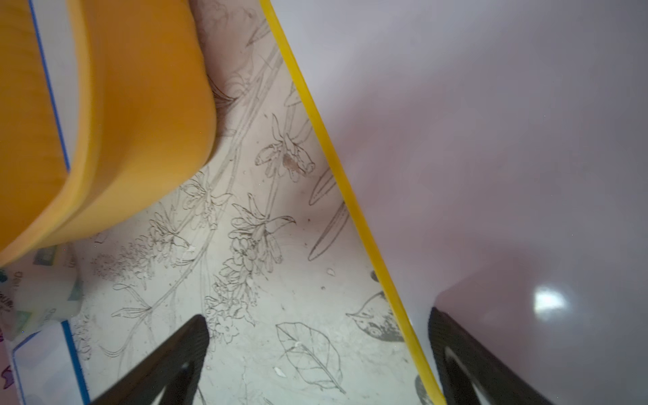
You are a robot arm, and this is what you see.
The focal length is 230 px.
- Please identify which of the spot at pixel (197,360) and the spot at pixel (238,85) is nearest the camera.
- The spot at pixel (197,360)
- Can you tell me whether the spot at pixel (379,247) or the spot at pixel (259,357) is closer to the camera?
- The spot at pixel (379,247)
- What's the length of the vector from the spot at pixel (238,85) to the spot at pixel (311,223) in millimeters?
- 92 millimetres
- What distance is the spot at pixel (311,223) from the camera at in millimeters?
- 126 millimetres
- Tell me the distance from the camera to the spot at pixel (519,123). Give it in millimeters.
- 83 millimetres
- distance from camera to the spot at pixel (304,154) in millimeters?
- 125 millimetres
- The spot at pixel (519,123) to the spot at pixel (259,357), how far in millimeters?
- 182 millimetres
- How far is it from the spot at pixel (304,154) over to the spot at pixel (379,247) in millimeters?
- 60 millimetres
